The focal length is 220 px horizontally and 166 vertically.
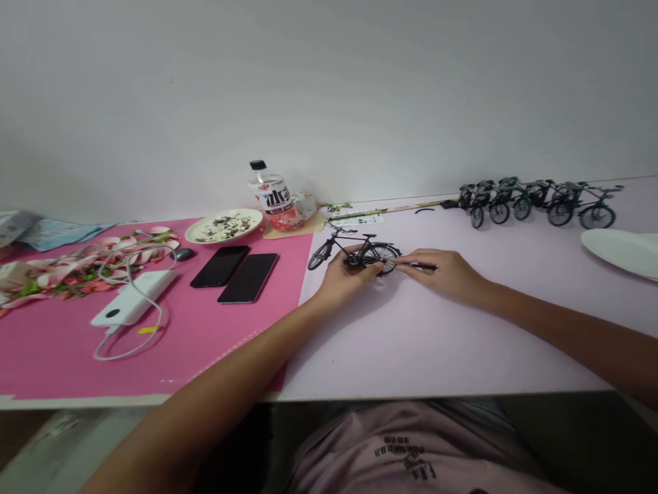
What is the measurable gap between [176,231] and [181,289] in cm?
35.6

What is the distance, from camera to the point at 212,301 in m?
0.450

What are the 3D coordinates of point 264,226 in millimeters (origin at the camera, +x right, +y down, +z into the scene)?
(-188, -82, 673)

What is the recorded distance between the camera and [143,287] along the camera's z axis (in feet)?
1.568

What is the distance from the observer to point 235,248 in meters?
0.570

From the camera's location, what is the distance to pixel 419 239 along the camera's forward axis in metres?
0.479

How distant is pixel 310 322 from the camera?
0.298 meters

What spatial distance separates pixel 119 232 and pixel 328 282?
87.3 cm

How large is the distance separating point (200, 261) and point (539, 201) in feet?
2.874

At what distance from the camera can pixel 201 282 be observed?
498 millimetres

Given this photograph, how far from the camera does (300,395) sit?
0.900ft

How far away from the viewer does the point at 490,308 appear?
27.4cm

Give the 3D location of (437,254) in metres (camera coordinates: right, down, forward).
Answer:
(0.165, 0.015, 0.308)

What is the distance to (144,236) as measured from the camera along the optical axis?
2.511 feet

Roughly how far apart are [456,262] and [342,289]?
171mm

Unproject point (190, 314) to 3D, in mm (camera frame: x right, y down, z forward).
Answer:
(-253, 165, 432)
